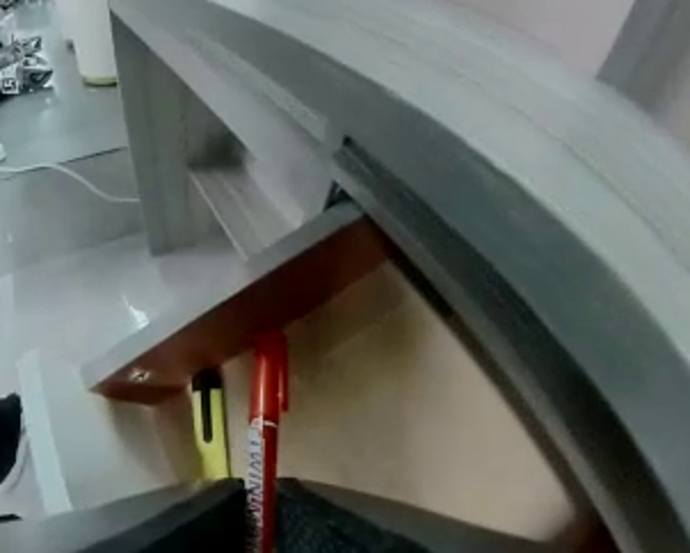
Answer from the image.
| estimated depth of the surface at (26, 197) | 613 mm. |
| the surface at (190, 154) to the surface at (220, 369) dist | 709 mm. |
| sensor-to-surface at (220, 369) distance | 171 mm. |
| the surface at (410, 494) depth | 141 mm. |
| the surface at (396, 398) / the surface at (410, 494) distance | 45 mm. |
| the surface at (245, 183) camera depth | 749 mm. |
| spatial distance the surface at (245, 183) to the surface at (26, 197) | 556 mm. |
